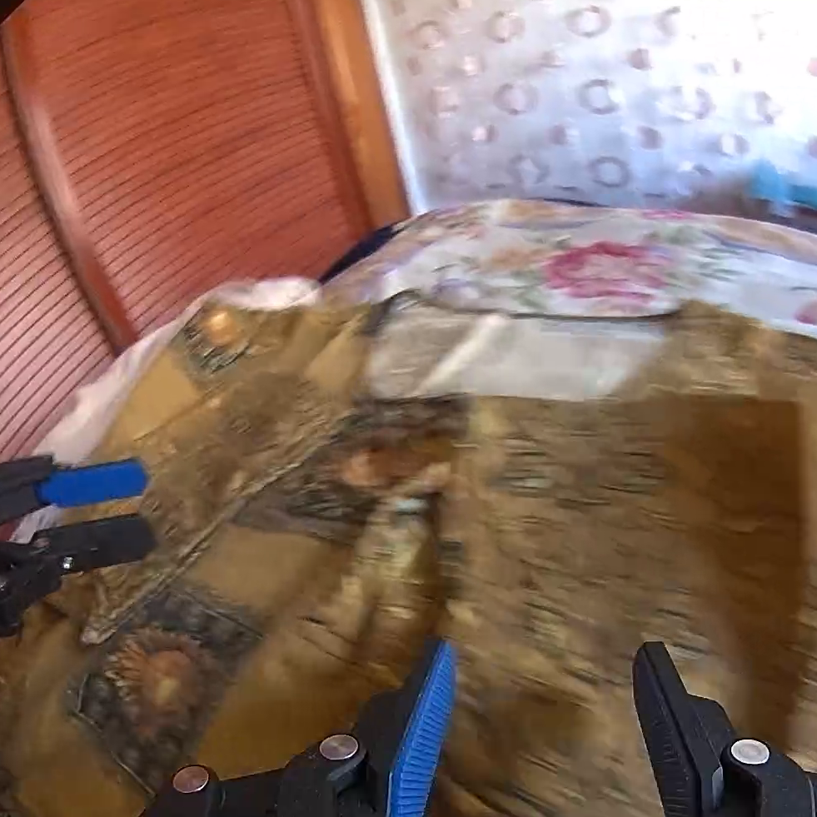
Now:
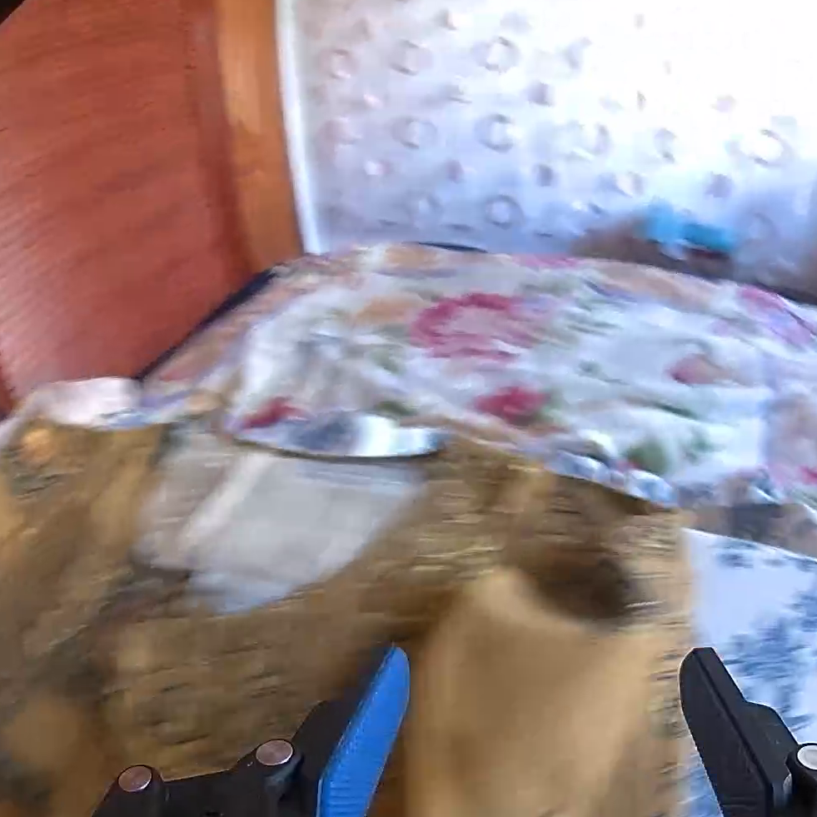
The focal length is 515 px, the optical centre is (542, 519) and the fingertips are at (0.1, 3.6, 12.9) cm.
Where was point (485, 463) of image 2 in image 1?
[721, 320]
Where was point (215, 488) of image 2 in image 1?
[456, 342]
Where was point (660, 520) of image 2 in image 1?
out of view
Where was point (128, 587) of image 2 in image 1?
[367, 421]
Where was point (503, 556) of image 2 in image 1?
[759, 383]
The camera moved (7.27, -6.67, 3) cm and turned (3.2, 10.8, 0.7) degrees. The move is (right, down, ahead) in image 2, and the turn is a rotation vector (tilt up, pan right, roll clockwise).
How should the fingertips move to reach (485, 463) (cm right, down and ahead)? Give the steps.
Same point in image 1: (721, 320)
Lens distortion: too large to triangulate
Depth ≈ 24.1 cm
Right of the camera = (x − centre x) × depth / focal length = (485 − 542) × 24.1 / 515 = -2.7 cm
Down from the camera = (y − centre y) × depth / focal length = (463 − 519) × 24.1 / 515 = -2.6 cm
Offset = (right, down, depth) − fingertips = (-2.7, -2.6, 24.1) − (0.1, 3.6, 12.9) = (-2.8, -6.2, 11.2) cm
Would the fingertips close on that exact spot? no
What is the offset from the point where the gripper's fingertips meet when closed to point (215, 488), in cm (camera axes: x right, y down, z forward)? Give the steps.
Same point in image 1: (456, 342)
Lens distortion: too large to triangulate
Depth ≈ 23.7 cm
Right of the camera ≈ -17.7 cm
Down from the camera ≈ -1.7 cm
Offset = (right, down, depth) − fingertips = (-17.7, -1.7, 23.7) − (0.1, 3.6, 12.9) = (-17.8, -5.3, 10.8) cm
Would the fingertips close on that exact spot? no
